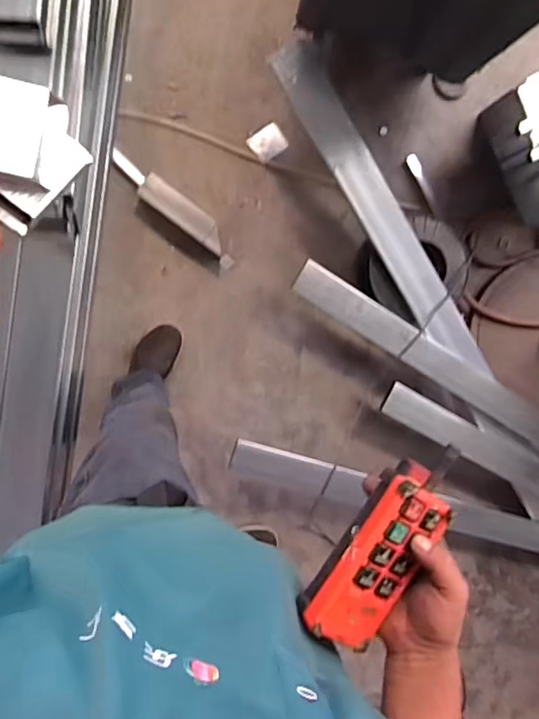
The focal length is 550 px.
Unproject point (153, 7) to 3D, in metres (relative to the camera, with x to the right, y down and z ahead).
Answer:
(-0.277, -0.840, 1.315)

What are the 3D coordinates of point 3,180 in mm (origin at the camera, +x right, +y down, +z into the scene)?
(-268, -180, 553)

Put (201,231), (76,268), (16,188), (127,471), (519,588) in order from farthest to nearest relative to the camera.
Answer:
(519,588) → (201,231) → (76,268) → (127,471) → (16,188)

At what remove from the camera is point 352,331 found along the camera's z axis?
1384 millimetres

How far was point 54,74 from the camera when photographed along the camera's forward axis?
72.9cm

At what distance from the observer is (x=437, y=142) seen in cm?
145.5

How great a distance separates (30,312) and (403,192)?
1.024 m

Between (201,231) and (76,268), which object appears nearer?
(76,268)

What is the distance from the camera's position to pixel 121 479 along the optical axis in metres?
0.709

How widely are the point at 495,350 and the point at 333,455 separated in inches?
20.87

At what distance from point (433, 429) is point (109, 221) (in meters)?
0.978

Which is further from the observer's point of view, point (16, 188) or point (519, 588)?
point (519, 588)

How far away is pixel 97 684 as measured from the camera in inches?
9.37

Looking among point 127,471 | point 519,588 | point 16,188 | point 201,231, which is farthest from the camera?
point 519,588

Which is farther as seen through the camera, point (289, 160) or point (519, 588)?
point (519, 588)

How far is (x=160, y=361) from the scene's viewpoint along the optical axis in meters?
1.399

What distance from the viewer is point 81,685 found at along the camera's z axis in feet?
0.770

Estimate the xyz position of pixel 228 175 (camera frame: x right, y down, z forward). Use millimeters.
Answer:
(-105, -466, 1395)

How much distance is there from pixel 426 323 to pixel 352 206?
346mm

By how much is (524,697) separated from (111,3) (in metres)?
1.993

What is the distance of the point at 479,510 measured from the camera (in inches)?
60.20

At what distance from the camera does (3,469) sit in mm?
969

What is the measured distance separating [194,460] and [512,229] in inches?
39.01
